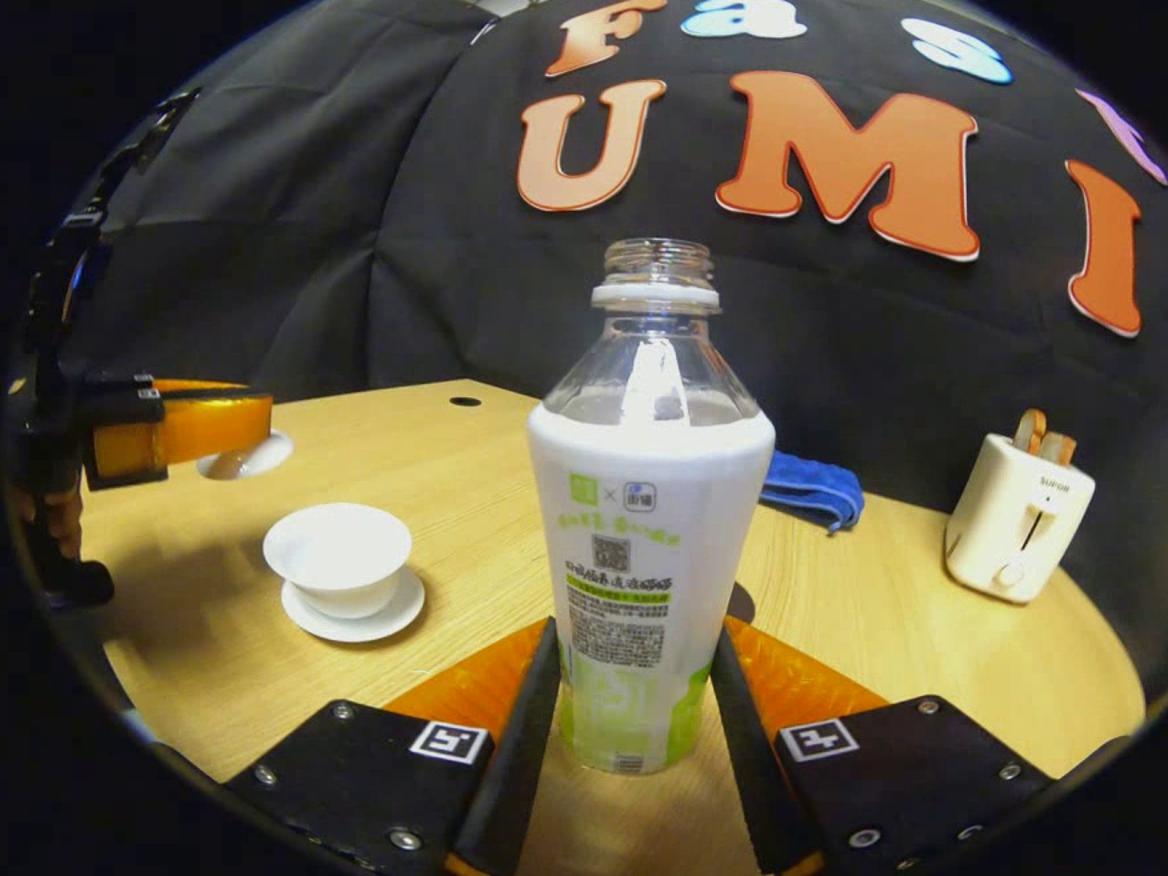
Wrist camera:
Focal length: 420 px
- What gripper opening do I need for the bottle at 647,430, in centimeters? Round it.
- My estimate is 5 centimeters.
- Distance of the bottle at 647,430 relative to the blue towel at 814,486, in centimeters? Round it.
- The distance is about 38 centimeters.
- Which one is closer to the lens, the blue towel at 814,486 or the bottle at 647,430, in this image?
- The bottle, it seems.
